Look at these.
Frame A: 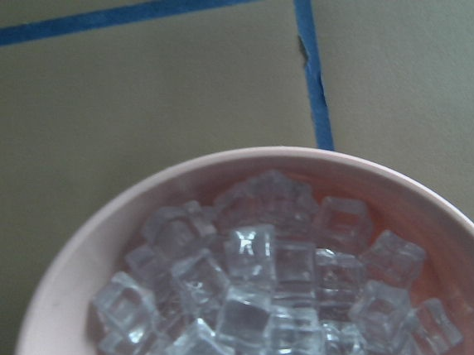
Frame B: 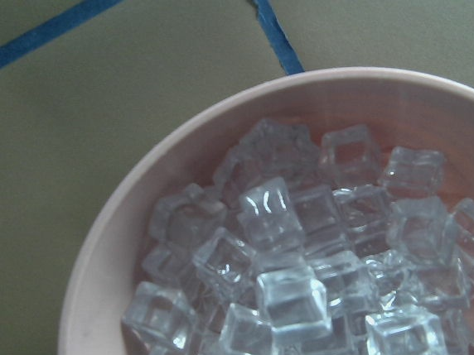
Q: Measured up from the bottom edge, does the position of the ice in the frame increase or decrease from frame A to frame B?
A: increase
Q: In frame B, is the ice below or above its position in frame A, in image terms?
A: above
